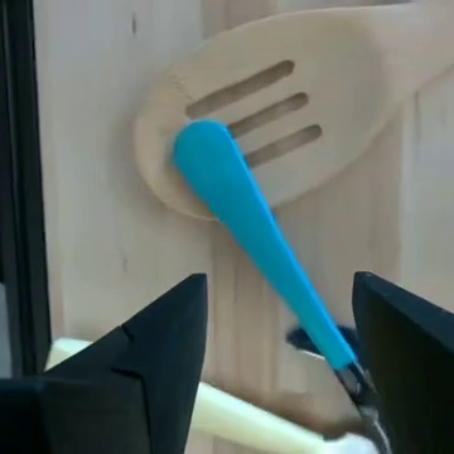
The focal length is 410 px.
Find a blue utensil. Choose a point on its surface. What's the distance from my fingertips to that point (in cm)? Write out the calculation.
Where the fingertips would meet: pixel (290, 294), depth ≈ 10.9 cm
Blue utensil: pixel (259, 259), depth ≈ 14.5 cm
Ahead = object depth − fingertip depth = 14.5 − 10.9 = 3.6 cm
Right of the fingertips ≈ -0.7 cm
Down from the fingertips ≈ -0.6 cm
Straight-line distance = √(ahead² + right² + down²) = √(3.6² + (-0.7)² + (-0.6)²) = 3.7 cm
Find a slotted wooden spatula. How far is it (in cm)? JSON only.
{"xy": [266, 109], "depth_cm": 14.7}
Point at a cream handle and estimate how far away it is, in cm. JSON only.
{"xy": [227, 410], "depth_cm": 15.5}
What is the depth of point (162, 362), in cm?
6.5
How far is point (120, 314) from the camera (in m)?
0.164
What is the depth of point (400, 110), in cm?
14.0
